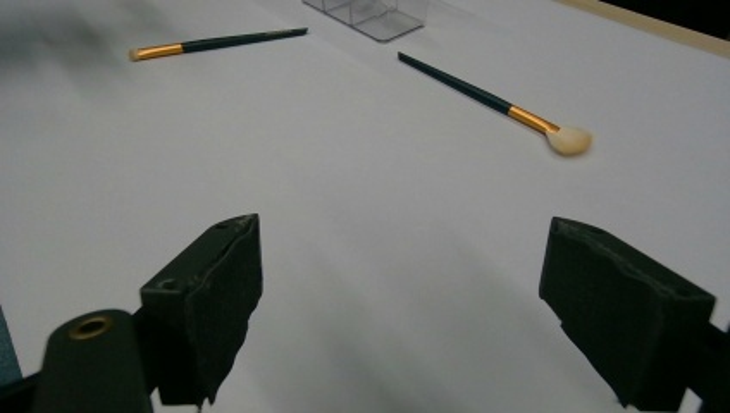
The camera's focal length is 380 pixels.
- Quick one: depth of the slim brush at x=214, y=42? I need it in cm.
- Approx. 32.8 centimeters.
- How far away does the round brush at x=494, y=104 sit from the point where this was shot? I need it in cm.
- Approx. 26.7 centimeters.
- Camera distance of the spot at x=55, y=291? I need it in cm.
- Approx. 18.0 centimeters.
- What's the camera's distance to the spot at x=474, y=374? I need it in cm.
- Approx. 15.3 centimeters.
- Give me the direct distance from the spot at x=637, y=124 to the slim brush at x=214, y=42. I need it in cm.
- Approx. 34.0 centimeters.
- What's the camera-distance offset of the spot at x=49, y=215 beyond the spot at x=439, y=310? I need it in cm.
- Approx. 3.9 centimeters.
- I need the depth offset of the spot at x=637, y=124 relative to the spot at x=667, y=179, please. I need it in cm.
- Approx. 3.3 centimeters.
- Need depth of the spot at x=460, y=377 from the camera. I need it in cm.
- Approx. 15.2 centimeters.
